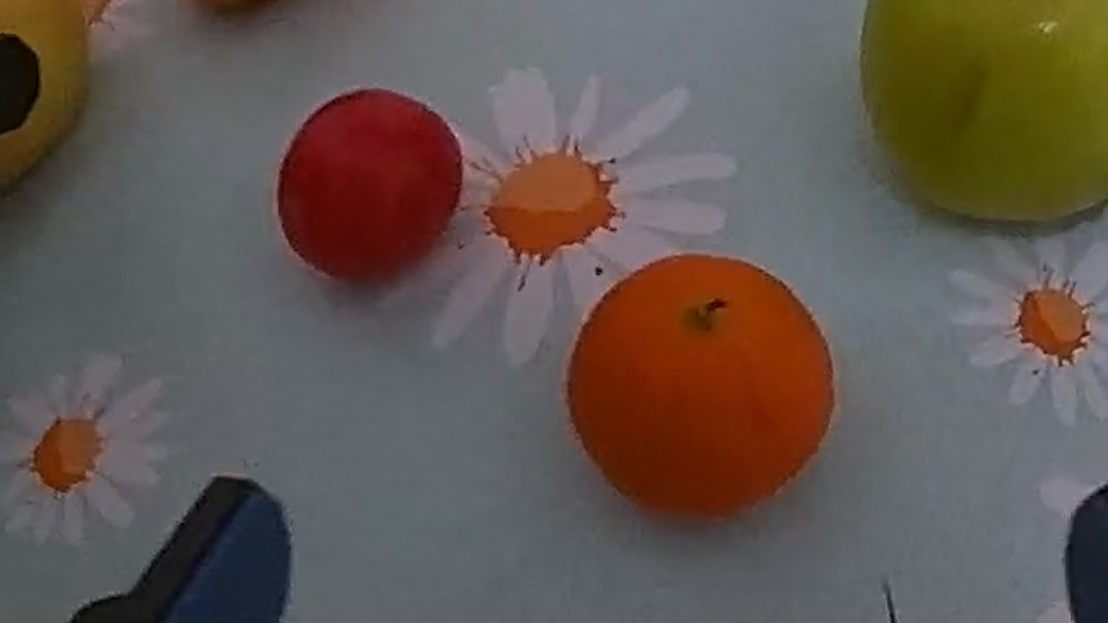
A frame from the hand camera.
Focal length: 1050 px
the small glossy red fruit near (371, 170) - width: 30mm
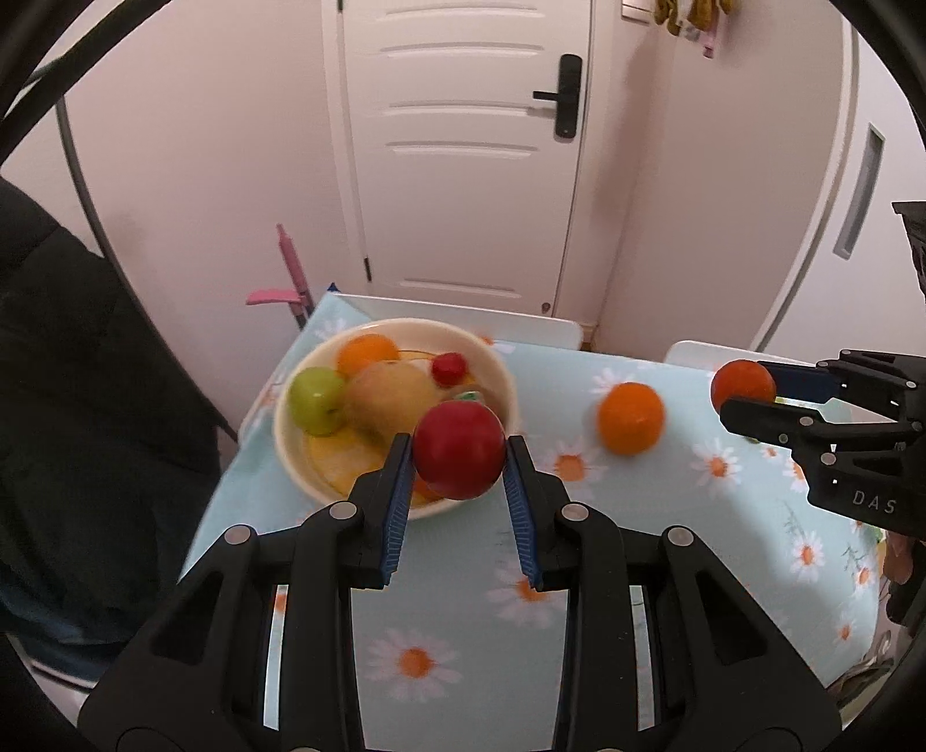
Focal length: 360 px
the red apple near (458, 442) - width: 30mm
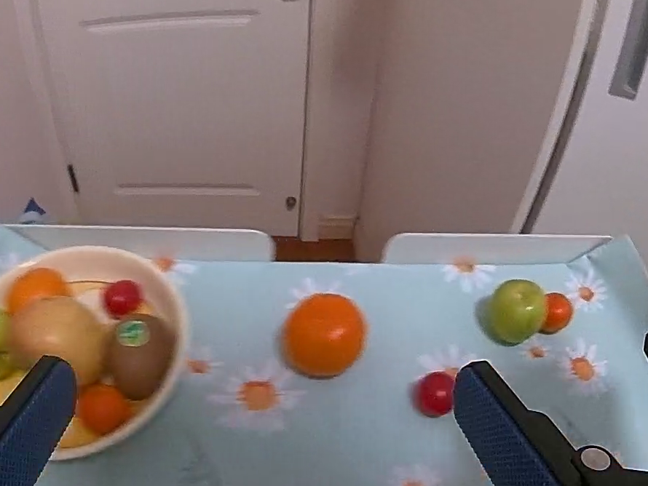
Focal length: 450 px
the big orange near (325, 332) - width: 58mm
